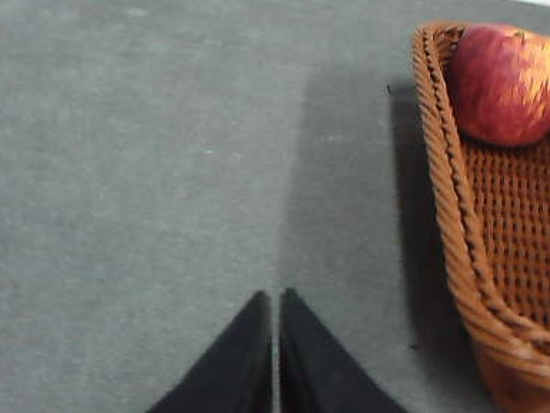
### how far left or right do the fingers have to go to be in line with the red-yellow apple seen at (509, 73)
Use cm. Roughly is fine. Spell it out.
Right: thirteen centimetres.

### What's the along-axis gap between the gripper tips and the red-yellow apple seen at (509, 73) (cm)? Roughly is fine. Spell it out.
Twenty-six centimetres.

